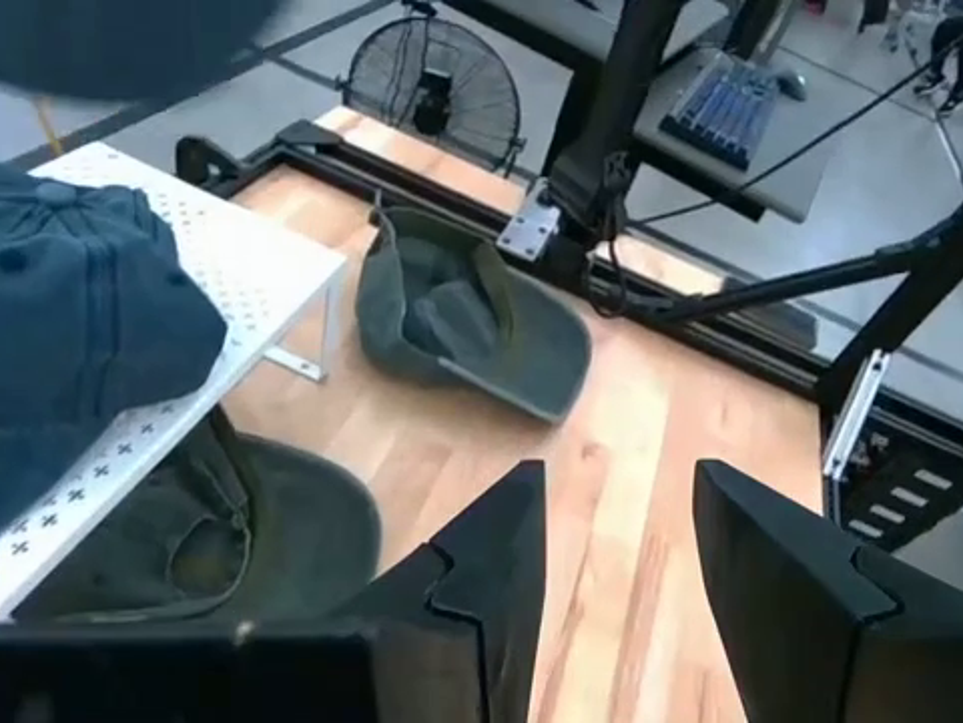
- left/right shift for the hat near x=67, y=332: 0.22 m to the left
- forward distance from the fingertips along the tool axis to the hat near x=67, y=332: 0.17 m
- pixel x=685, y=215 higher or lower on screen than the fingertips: higher
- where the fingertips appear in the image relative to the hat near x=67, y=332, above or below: below
